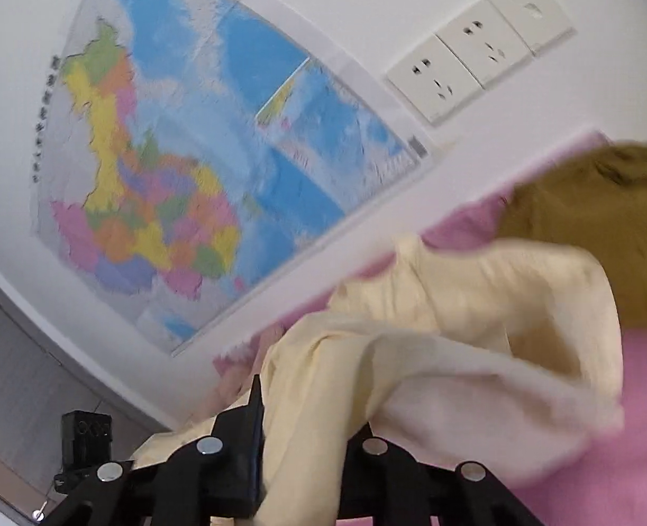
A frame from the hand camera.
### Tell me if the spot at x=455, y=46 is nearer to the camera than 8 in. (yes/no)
no

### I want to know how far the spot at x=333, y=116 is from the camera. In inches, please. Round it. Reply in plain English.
Measured from the camera, the spot at x=333, y=116 is 15 in away.

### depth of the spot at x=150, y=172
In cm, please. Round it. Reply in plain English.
Measured from the camera, the spot at x=150, y=172 is 50 cm away.

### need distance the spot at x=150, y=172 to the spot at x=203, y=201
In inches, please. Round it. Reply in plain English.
Taking depth into account, the spot at x=150, y=172 and the spot at x=203, y=201 are 5 in apart.

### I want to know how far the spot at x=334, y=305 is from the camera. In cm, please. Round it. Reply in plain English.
The distance from the camera to the spot at x=334, y=305 is 45 cm.

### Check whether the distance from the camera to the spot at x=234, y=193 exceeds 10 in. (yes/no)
yes

